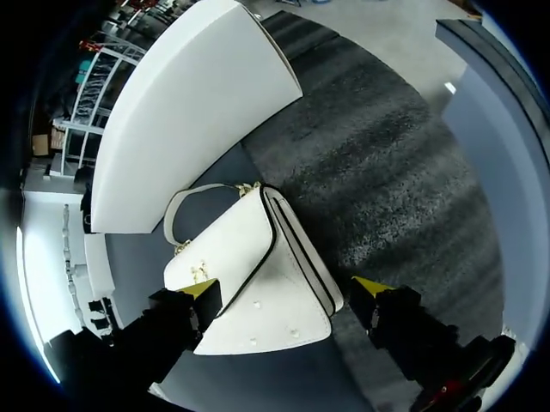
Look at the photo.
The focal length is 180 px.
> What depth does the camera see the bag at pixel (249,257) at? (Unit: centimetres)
13 centimetres
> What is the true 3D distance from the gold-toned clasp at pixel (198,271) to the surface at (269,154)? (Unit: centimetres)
15 centimetres
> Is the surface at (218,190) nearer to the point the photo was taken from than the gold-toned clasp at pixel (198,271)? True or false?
False
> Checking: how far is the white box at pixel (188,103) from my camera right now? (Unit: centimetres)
14 centimetres
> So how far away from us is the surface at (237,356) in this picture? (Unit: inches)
8 inches
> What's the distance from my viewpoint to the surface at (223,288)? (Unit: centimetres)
14 centimetres
